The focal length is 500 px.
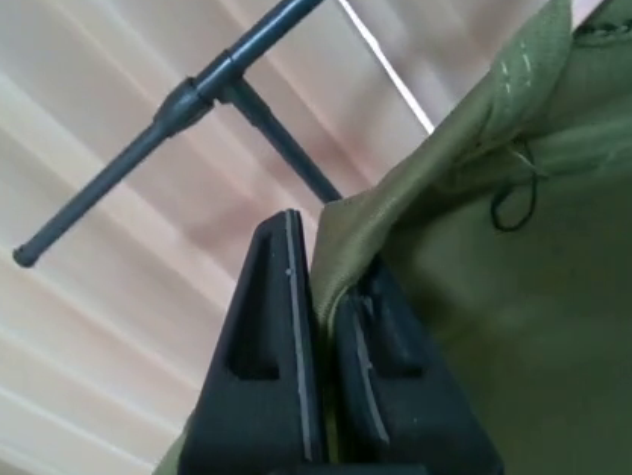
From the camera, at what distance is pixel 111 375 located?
0.97 metres

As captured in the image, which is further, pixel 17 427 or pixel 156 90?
pixel 17 427

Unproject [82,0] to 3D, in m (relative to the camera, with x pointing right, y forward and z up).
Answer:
(-0.279, 0.565, 0.282)

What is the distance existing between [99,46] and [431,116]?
444mm

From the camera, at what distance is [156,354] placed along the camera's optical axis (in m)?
0.96

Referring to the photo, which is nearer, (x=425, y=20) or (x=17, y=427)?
(x=425, y=20)

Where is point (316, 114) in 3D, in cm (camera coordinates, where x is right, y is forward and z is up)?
(-0.3, 71.2, 17.6)

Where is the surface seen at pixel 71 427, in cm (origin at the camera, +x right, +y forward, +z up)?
(-54.8, 104.1, -42.5)

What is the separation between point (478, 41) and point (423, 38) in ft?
0.27

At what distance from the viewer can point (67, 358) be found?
0.93 metres

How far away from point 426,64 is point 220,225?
1.256 ft

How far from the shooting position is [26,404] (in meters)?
0.96

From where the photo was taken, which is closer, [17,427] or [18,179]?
[18,179]

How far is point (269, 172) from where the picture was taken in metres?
0.72

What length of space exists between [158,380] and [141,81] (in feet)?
2.08

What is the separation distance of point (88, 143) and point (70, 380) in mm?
550

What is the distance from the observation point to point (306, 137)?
2.387 feet

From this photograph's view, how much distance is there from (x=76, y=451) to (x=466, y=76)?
1118 mm

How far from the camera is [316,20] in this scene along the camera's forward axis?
610 mm

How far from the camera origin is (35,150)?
0.67 metres

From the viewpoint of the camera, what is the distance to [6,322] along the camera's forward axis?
852 mm
